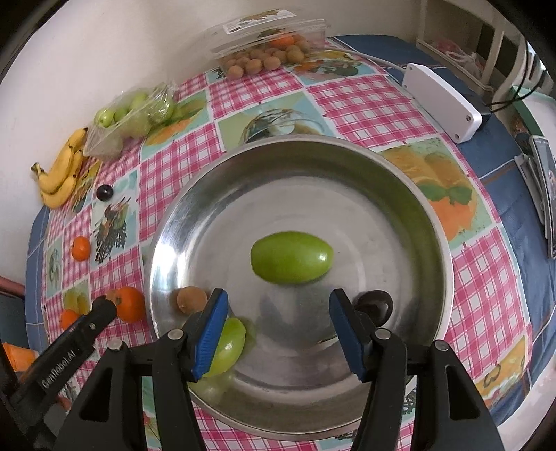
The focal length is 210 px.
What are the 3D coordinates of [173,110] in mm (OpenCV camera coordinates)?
(-164, -203, 265)

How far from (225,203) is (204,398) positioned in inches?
6.53

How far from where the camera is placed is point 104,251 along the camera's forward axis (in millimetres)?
218

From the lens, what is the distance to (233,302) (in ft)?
0.547

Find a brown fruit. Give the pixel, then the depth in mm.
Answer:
(189, 300), 152 mm

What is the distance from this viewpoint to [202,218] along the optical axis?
18.5 cm

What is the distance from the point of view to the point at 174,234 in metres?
0.171

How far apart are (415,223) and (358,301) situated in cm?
7.2

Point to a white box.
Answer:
[441, 104]

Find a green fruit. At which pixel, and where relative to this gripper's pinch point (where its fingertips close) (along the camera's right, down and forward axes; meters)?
(291, 257), offset (0.008, -0.024, 0.008)

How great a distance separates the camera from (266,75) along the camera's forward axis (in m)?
0.253

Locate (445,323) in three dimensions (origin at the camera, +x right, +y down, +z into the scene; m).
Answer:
(0.111, 0.057, 0.100)

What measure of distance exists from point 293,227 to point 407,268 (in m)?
0.098

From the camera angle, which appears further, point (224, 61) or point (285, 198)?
point (224, 61)

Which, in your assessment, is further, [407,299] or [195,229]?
[195,229]

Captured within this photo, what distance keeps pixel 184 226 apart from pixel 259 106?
0.172 metres

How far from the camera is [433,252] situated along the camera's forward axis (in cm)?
12.1

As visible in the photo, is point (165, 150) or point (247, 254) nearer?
point (247, 254)

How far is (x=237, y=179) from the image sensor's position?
0.183 meters

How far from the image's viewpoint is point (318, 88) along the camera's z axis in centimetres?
22.0

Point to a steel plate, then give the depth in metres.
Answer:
(181, 215), 0.172 metres

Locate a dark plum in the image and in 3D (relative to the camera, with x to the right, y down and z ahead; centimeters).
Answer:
(375, 305), at (6.7, 4.6, 12.8)
